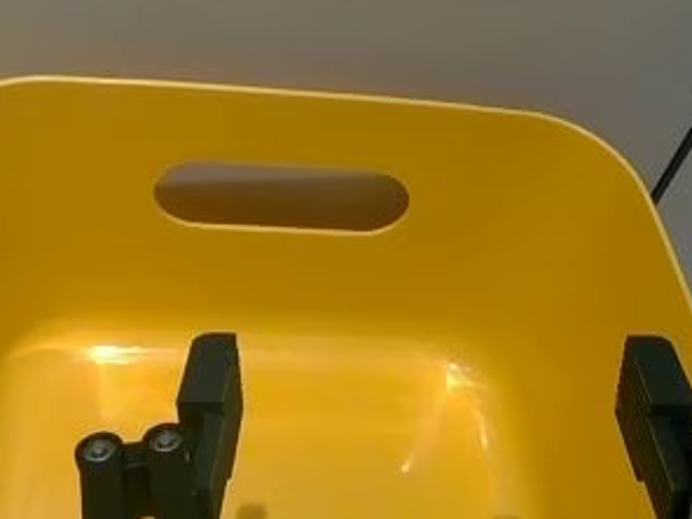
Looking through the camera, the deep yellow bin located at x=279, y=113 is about 27 centimetres away.
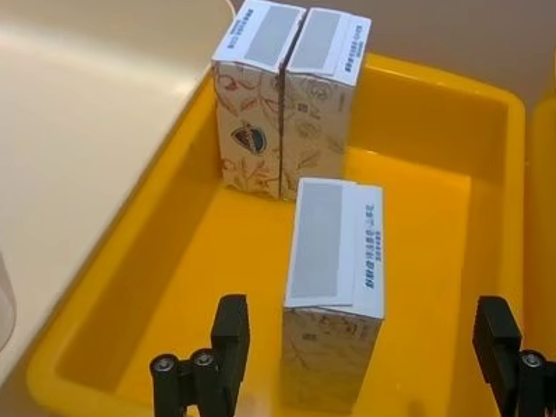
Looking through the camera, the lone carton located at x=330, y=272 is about 20 centimetres away.
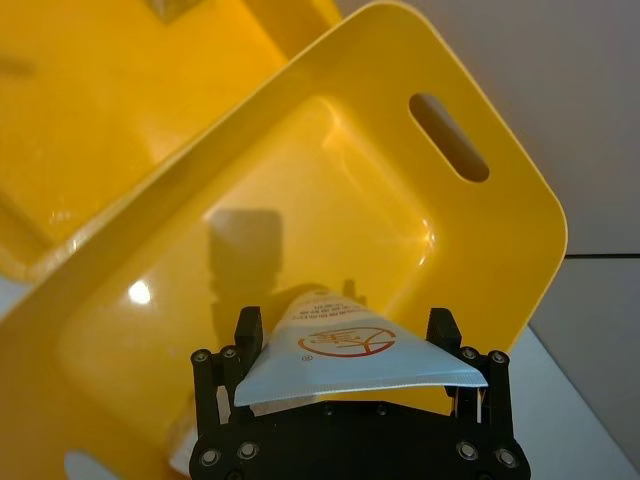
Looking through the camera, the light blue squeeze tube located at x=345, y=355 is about 14 centimetres away.
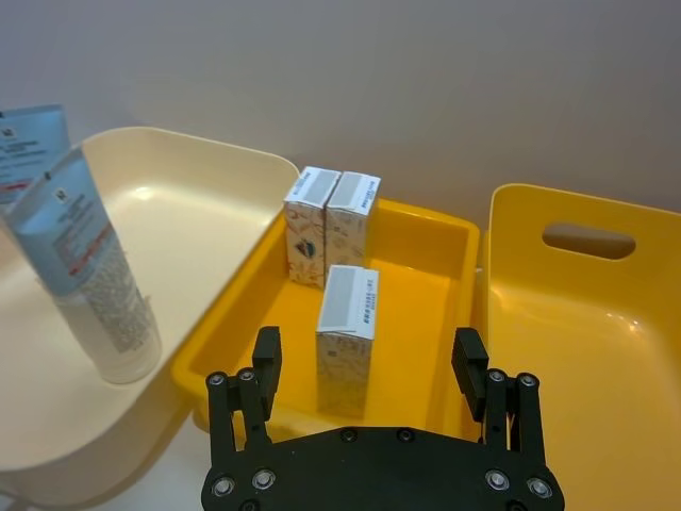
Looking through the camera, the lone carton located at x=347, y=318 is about 26 centimetres away.
